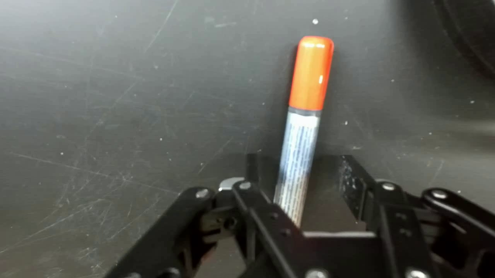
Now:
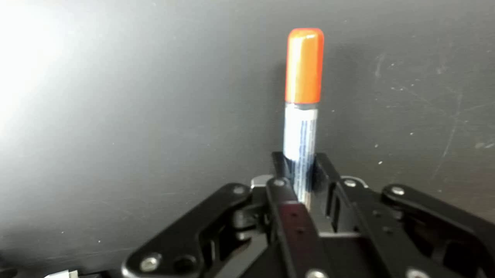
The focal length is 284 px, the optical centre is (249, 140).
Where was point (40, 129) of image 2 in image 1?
out of view
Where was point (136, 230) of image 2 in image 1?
out of view
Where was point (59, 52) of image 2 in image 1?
out of view
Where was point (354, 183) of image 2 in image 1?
on the gripper
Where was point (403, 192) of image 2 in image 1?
on the gripper
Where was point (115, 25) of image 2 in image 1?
out of view
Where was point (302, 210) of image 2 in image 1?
on the gripper
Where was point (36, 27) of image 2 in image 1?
out of view
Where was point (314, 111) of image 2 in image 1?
moved
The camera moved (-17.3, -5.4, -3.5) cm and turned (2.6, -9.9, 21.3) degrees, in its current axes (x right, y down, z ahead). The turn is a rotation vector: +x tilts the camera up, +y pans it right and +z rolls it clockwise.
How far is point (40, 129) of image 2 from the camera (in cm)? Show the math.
Match in image 1: out of view, so can't triangulate
Estimated depth ≈ 21.9 cm
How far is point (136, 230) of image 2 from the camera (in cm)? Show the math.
Match in image 1: out of view, so can't triangulate
Estimated depth ≈ 23.8 cm
